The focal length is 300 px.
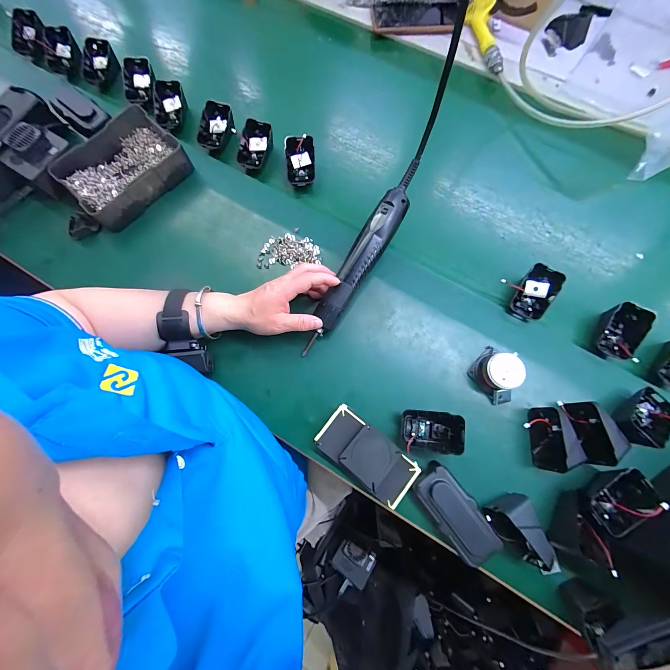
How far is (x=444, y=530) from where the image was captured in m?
0.331

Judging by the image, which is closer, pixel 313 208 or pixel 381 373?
pixel 381 373

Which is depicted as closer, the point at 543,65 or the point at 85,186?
the point at 85,186

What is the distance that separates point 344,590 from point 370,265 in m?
0.573

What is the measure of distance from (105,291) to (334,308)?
27.1 centimetres

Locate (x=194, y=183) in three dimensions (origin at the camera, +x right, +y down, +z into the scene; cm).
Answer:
(-22.3, -24.1, 47.7)

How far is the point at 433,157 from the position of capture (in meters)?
0.535

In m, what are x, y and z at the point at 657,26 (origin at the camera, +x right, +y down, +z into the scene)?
(0.592, -0.565, 0.550)

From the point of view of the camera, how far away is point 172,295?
1.191ft

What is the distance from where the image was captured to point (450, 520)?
330 millimetres

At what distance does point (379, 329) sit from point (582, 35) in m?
0.678

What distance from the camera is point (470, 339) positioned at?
0.404 m

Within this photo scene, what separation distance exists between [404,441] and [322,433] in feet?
0.325

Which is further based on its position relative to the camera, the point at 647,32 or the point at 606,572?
the point at 647,32

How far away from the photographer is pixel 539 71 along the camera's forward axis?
0.535 meters

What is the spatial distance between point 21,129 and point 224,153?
0.270 meters

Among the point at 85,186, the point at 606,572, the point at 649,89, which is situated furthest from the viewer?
the point at 649,89

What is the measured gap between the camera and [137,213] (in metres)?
0.455

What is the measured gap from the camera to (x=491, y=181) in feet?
1.739

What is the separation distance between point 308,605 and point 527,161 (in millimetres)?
889

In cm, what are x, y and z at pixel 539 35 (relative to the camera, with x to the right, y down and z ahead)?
(37.8, -55.3, 55.3)

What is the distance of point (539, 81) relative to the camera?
1.746 ft

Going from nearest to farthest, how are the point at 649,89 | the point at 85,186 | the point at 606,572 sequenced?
the point at 606,572, the point at 85,186, the point at 649,89
